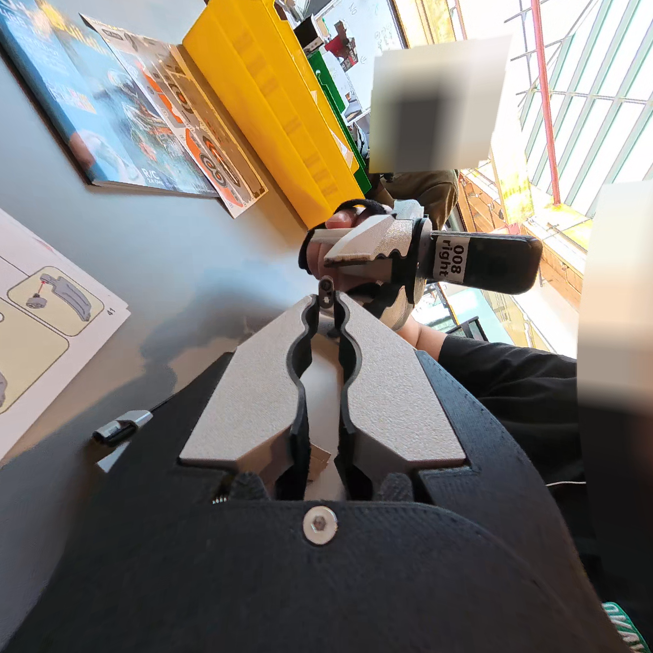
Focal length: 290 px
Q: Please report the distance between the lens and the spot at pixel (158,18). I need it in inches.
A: 12.1
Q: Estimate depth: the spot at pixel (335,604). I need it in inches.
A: 1.7
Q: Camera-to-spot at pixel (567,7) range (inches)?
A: 174.2
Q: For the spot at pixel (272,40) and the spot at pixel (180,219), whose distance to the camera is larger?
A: spot at pixel (272,40)
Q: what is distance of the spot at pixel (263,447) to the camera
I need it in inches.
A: 2.7
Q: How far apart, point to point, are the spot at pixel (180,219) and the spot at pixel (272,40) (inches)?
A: 10.4
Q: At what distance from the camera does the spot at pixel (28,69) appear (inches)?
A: 5.9
